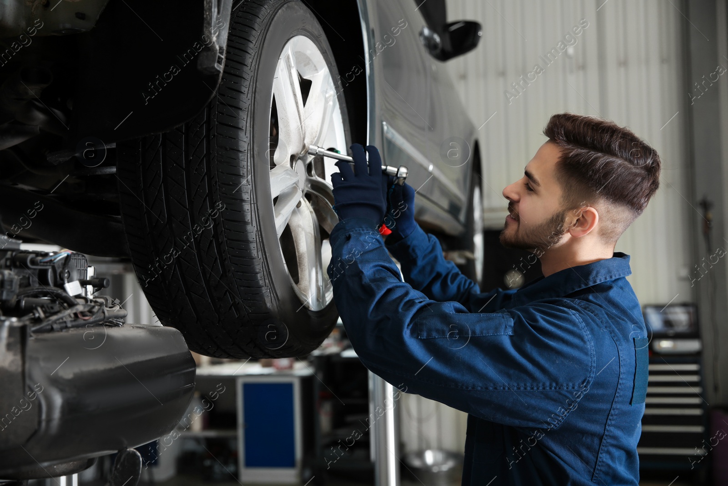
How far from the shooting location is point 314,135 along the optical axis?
1065 millimetres

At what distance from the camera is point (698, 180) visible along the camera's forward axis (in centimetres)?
446

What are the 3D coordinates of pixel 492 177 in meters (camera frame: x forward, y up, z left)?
(4.75, 0.54, -1.07)

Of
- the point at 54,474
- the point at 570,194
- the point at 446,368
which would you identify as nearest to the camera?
the point at 54,474

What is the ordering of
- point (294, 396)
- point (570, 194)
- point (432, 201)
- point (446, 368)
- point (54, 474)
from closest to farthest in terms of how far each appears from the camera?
point (54, 474), point (446, 368), point (570, 194), point (432, 201), point (294, 396)

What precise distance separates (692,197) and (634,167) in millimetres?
4082

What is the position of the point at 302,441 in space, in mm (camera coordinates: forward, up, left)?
(3971, -1381, 426)

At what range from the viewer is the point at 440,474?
3.97m

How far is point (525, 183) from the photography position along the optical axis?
110 centimetres

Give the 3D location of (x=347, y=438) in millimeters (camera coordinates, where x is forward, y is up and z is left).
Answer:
(3953, -1353, 112)

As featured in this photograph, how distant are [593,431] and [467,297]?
47cm

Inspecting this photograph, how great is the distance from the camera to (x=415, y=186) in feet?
4.53

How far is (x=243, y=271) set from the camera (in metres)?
0.85

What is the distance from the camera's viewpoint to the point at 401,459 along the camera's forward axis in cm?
431

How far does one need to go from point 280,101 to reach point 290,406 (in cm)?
329

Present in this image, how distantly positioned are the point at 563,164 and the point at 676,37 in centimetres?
440

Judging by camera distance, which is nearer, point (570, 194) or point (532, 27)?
point (570, 194)

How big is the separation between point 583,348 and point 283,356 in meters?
0.49

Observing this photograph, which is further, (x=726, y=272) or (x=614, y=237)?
(x=726, y=272)

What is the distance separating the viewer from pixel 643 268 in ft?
14.9

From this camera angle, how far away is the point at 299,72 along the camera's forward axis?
1.07m

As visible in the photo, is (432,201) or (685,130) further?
(685,130)

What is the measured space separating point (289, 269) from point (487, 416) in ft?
1.45
